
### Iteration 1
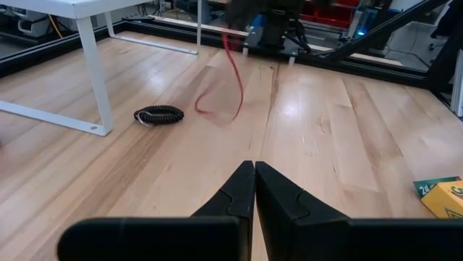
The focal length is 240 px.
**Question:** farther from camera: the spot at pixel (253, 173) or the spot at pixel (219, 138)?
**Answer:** spot at pixel (219, 138)

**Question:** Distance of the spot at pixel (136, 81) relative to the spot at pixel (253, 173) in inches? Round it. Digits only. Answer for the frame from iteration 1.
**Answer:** 14


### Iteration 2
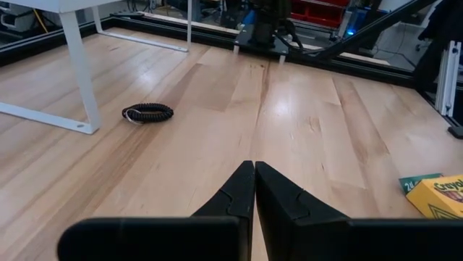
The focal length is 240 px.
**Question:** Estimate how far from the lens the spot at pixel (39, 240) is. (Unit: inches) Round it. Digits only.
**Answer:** 7

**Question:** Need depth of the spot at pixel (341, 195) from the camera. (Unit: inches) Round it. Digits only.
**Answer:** 9


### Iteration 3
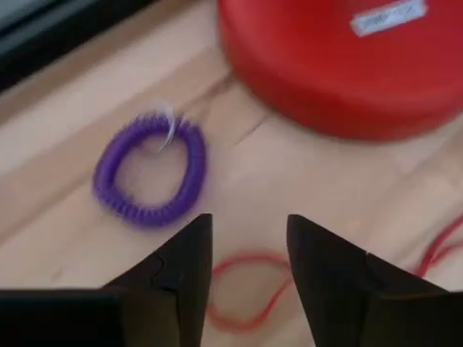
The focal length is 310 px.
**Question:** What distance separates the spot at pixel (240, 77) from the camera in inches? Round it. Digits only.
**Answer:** 6

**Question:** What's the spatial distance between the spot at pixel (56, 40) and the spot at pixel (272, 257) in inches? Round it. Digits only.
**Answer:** 6

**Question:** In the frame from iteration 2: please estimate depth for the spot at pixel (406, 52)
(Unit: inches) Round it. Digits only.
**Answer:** 131

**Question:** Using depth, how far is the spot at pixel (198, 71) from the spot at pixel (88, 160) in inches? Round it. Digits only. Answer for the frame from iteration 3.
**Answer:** 3

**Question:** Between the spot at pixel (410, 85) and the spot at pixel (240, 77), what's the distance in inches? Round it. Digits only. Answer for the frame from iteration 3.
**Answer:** 3

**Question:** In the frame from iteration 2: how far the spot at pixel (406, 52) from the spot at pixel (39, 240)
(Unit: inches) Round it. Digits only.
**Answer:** 169

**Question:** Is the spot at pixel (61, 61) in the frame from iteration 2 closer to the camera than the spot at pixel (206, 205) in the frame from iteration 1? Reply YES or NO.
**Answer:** NO

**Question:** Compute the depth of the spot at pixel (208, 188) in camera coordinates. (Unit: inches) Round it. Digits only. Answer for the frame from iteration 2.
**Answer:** 9

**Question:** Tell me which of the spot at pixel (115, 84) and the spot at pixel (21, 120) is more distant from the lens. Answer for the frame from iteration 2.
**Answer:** spot at pixel (115, 84)

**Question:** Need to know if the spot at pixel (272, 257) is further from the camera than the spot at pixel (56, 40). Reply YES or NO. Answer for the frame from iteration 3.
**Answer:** NO

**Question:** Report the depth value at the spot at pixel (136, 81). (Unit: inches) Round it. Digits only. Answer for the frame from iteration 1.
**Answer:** 15

